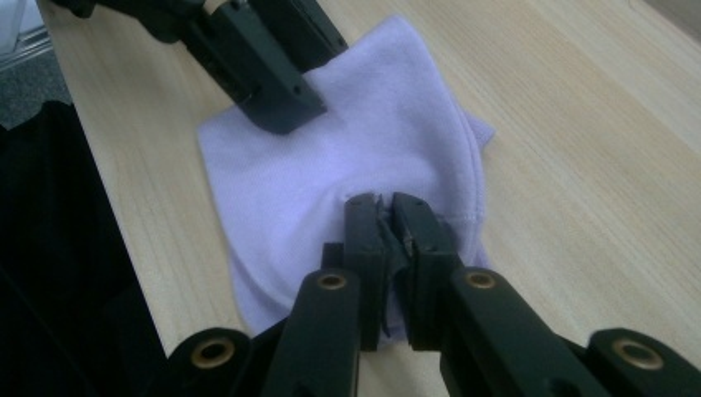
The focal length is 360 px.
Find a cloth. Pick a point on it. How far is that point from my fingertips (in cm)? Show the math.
Where the fingertips would meet: at (378, 219), depth ≈ 11.2 cm
Cloth: at (364, 141), depth ≈ 10.5 cm
Ahead = object depth − fingertip depth = 10.5 − 11.2 = -0.7 cm
Right of the fingertips ≈ -0.5 cm
Down from the fingertips ≈ -2.3 cm
Straight-line distance = √(ahead² + right² + down²) = √((-0.7)² + (-0.5)² + (-2.3)²) = 2.5 cm
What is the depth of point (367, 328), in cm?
7.1
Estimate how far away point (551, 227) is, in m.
0.122
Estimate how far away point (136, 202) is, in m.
0.127
